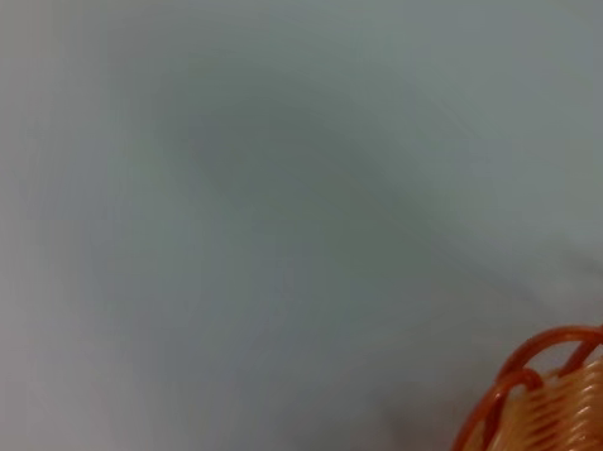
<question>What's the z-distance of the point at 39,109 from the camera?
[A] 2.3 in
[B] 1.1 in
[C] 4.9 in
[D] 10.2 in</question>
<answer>D</answer>
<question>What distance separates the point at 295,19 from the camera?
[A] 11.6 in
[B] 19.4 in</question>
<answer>A</answer>
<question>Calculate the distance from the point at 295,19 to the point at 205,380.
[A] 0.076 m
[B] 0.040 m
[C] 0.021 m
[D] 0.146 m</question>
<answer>D</answer>
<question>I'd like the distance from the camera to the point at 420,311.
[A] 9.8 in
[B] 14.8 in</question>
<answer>A</answer>
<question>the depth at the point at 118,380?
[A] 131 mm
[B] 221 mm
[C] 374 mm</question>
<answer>B</answer>
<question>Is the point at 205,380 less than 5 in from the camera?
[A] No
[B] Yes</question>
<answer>A</answer>
